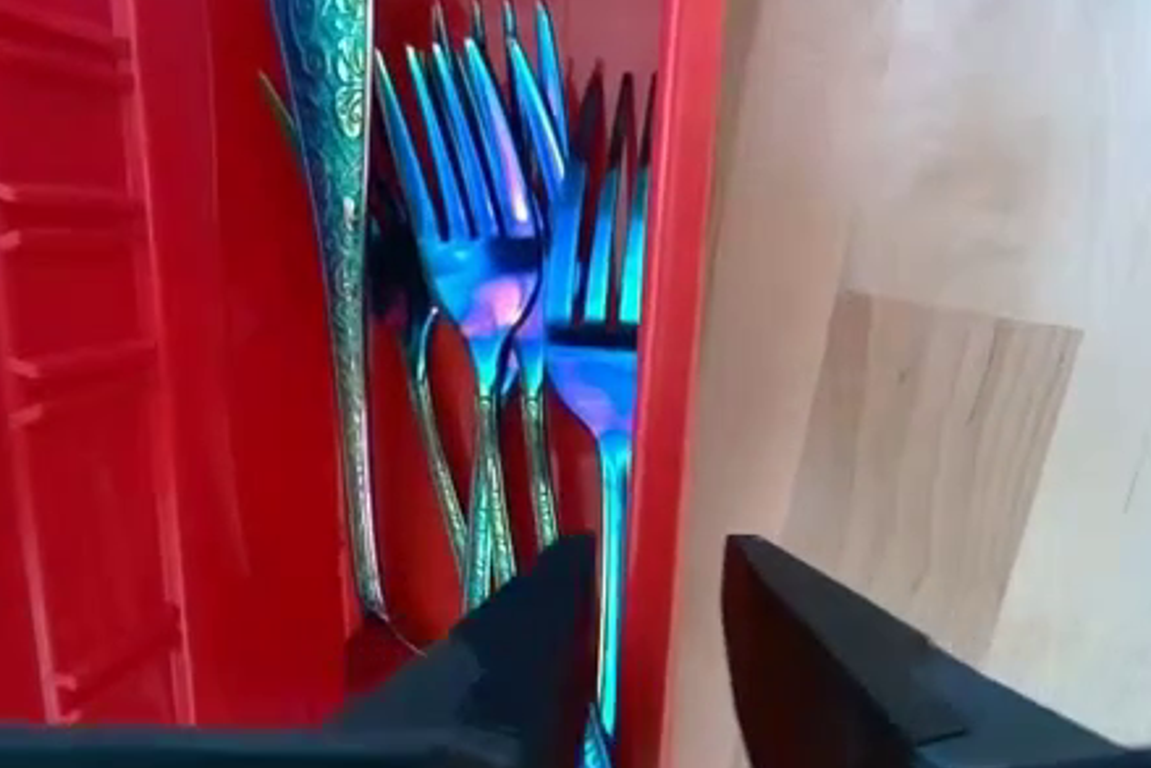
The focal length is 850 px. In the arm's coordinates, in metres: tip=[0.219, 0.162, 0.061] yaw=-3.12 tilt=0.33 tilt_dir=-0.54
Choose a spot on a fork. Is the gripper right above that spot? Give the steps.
Fork: at (478, 234)
Where the gripper would land: (661, 577)
Error right in the picture ≈ -0.049 m
Error up in the picture ≈ 0.047 m
Picture right, in the arm's axes = (cos(yaw), sin(yaw)) = (cos(-3.12), sin(-3.12)) = (-1.000, -0.022)
Picture up, in the arm's axes = (-sin(yaw), cos(yaw)) = (0.022, -1.000)
Move = error right · picture right + error up · picture up = -0.049 · (-1.000, -0.022) + 0.047 · (0.022, -1.000) = (0.050, -0.046) m
New position = tip + move = (0.219, 0.162) + (0.050, -0.046) = (0.269, 0.116) m
Length of the move = √(0.050² + (-0.046)²) = 0.068 m
Lined up (within 0.02 m)? 0.068 ≥ 0.02, so no
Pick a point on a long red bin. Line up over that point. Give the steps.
Long red bin: at (30, 289)
Where the gripper would land: (661, 577)
Error right in the picture ≈ -0.086 m
Error up in the picture ≈ 0.037 m
Picture right, in the arm's axes = (cos(yaw), sin(yaw)) = (cos(-3.12), sin(-3.12)) = (-1.000, -0.022)
Picture up, in the arm's axes = (-sin(yaw), cos(yaw)) = (0.022, -1.000)
Move = error right · picture right + error up · picture up = -0.086 · (-1.000, -0.022) + 0.037 · (0.022, -1.000) = (0.087, -0.035) m
New position = tip + move = (0.219, 0.162) + (0.087, -0.035) = (0.306, 0.127) m
Length of the move = √(0.087² + (-0.035)²) = 0.094 m
Already lined up (within 0.02 m)? 0.094 ≥ 0.02, so no
